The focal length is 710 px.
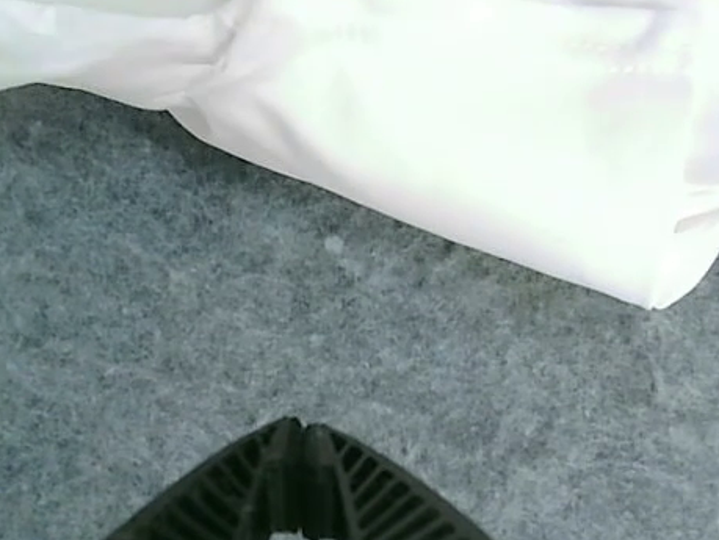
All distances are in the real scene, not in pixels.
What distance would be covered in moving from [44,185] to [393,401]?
0.384 ft

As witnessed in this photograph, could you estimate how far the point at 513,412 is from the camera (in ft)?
0.650

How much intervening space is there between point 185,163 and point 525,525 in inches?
5.51

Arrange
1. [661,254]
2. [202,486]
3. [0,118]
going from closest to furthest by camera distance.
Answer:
[202,486], [661,254], [0,118]

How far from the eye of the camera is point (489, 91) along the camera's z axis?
195 millimetres

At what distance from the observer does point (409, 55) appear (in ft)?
0.640

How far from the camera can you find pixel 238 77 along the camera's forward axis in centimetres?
19.1

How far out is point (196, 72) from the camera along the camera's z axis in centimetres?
19.4

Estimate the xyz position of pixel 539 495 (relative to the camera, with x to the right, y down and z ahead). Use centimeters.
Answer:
(5.0, 6.3, 19.6)

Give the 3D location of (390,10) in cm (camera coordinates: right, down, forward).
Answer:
(0.9, -7.0, 19.7)

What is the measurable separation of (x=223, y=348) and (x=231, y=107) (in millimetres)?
66

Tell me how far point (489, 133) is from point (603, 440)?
9.1cm

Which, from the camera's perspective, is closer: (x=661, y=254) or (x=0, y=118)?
(x=661, y=254)

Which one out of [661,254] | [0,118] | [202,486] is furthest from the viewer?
[0,118]

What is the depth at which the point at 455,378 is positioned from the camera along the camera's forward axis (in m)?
0.199

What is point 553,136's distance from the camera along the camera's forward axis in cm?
19.2

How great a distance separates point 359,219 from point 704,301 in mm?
100

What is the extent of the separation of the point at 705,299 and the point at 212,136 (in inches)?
5.73

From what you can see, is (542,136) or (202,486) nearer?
(202,486)

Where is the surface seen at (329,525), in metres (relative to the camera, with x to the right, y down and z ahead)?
(-0.005, 0.040, 0.111)

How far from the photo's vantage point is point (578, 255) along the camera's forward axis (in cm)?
18.8

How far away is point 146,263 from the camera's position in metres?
0.204
